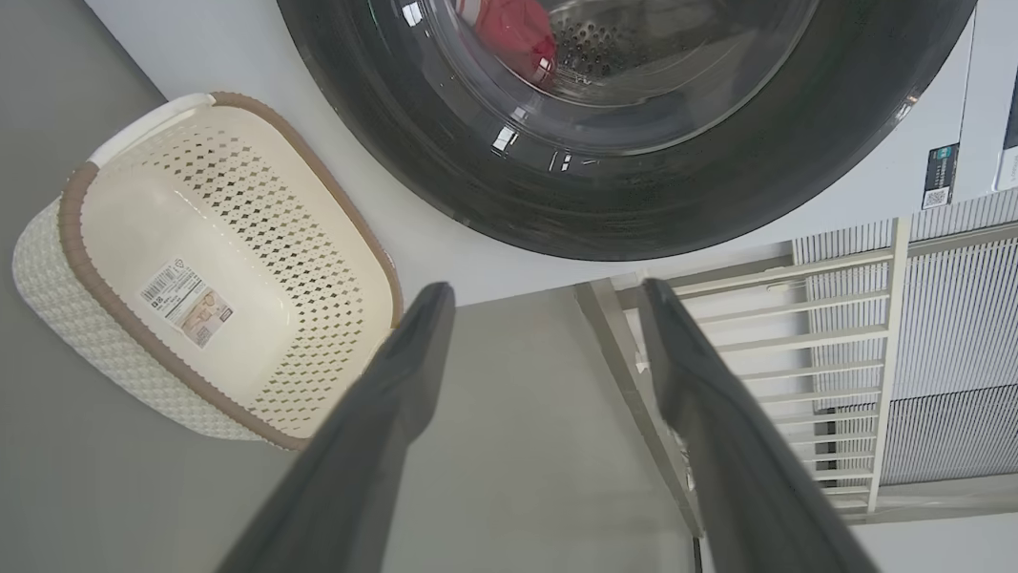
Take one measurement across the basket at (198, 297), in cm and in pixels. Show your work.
Real size ≈ 25.7 cm
Opposite edges: (121, 386), (319, 160)
Apparent size = √((319 - 121)² + (386 - 160)²) = 300 px
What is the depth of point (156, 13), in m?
0.400
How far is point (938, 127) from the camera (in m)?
0.387
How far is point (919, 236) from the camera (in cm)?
149.1
